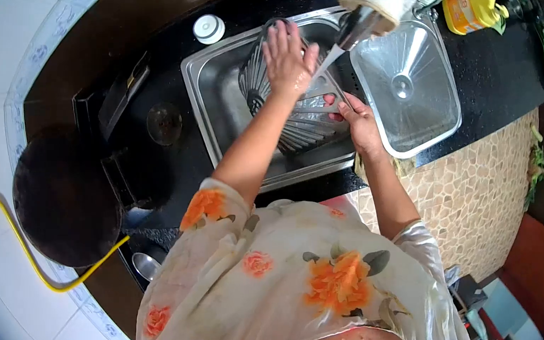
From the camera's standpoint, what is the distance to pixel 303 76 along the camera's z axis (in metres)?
0.376

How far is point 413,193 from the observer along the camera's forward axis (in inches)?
49.22

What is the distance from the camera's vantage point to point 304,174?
56.6 cm

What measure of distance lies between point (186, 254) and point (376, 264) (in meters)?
0.223

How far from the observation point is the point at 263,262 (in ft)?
0.725

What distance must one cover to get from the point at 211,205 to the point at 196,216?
0.083 feet

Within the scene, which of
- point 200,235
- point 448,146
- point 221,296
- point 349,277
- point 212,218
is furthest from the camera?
point 448,146

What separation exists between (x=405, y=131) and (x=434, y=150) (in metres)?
0.116

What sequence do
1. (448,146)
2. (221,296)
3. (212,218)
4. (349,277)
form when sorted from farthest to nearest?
(448,146)
(212,218)
(349,277)
(221,296)

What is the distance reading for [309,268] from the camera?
0.703 feet

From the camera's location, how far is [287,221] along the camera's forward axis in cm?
30.4

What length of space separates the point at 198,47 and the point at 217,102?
0.659 ft

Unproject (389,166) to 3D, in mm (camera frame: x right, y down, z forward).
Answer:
(215, -4, 357)

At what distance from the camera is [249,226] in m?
0.293

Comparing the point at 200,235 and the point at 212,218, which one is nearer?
the point at 200,235

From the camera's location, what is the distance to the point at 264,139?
14.53 inches

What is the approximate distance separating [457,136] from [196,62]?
790mm

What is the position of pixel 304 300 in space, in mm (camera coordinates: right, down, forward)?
(31, 128, 184)

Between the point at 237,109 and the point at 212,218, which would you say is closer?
the point at 212,218

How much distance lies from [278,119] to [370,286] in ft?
0.989

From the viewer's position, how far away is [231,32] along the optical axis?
1.529 feet

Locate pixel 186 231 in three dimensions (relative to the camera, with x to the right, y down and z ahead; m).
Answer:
(-0.109, 0.080, 0.258)
